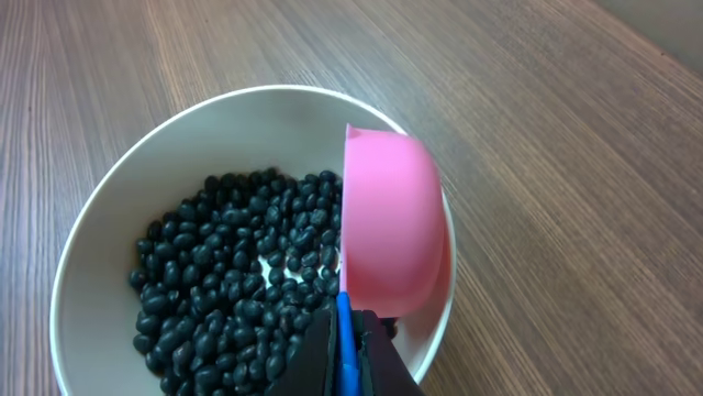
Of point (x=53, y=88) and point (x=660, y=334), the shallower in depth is point (x=660, y=334).
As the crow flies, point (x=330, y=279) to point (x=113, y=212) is 12 cm.
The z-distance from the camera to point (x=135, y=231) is 19 cm.
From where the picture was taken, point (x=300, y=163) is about 22 cm away.
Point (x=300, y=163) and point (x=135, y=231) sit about 10 cm from each other.
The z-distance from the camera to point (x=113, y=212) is 18 cm.
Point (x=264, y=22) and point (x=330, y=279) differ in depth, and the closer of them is point (x=330, y=279).
